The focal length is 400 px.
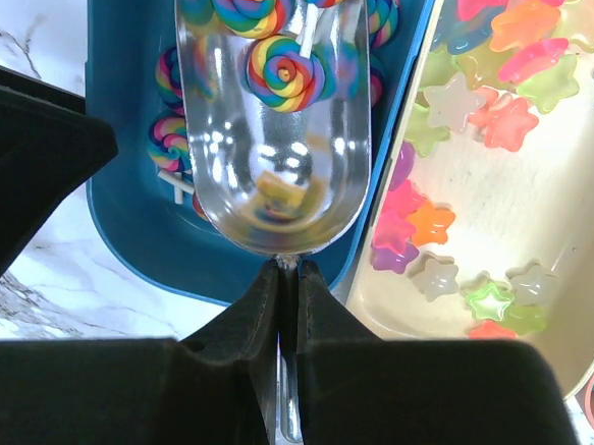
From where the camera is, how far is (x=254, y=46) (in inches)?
5.01

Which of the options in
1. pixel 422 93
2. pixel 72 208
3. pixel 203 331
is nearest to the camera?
pixel 203 331

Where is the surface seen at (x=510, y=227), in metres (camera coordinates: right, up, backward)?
(0.094, -0.002, -0.172)

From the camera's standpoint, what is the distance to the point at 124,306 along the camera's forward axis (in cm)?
23.0

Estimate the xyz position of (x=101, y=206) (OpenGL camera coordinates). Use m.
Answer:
(-0.076, 0.006, -0.156)

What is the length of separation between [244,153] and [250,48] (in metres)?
0.033

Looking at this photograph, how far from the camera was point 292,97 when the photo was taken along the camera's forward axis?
0.422 ft

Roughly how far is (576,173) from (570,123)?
2.2 cm

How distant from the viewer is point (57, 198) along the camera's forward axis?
0.125 m

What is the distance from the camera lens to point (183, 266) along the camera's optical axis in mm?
182

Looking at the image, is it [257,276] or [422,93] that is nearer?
[257,276]

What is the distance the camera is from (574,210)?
16.5 cm

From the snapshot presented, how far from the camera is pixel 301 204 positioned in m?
0.135

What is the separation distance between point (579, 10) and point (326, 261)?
0.122 meters

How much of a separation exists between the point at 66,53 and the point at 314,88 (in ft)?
0.389

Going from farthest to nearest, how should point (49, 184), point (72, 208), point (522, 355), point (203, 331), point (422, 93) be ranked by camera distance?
point (72, 208) > point (422, 93) > point (49, 184) > point (203, 331) > point (522, 355)

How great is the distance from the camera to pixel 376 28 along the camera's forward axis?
13.7cm

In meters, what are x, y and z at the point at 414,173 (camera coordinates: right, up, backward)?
(0.049, 0.020, -0.166)

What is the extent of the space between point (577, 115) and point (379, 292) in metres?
0.111

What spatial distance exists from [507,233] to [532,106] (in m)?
0.056

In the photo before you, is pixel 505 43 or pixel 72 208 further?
pixel 72 208

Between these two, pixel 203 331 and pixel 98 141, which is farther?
pixel 98 141

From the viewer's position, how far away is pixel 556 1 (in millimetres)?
123
